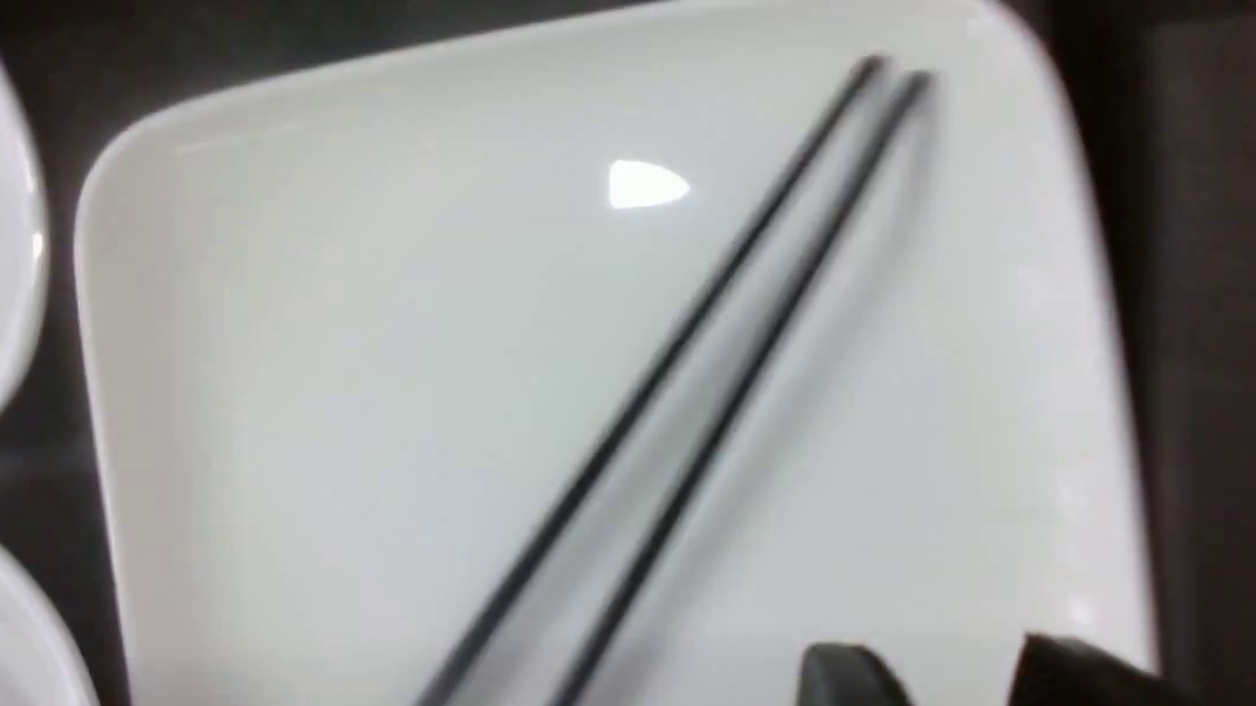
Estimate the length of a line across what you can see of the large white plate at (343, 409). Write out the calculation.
Physical size: about 24.8 cm
Edges: (104, 504), (1124, 388)
Size in pixels = sqrt((1124 - 104)^2 + (504 - 388)^2) = 1027 px
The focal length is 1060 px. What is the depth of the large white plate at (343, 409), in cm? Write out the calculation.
Depth = focal length * physical size / size in pixels = 1060 * 24.8 / 1027 = 25.6 cm
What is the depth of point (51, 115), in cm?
28.8
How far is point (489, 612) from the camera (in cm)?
26.7
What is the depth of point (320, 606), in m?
0.279
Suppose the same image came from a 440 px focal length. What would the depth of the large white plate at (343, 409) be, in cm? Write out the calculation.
Depth = focal length * physical size / size in pixels = 440 * 24.8 / 1027 = 10.6 cm
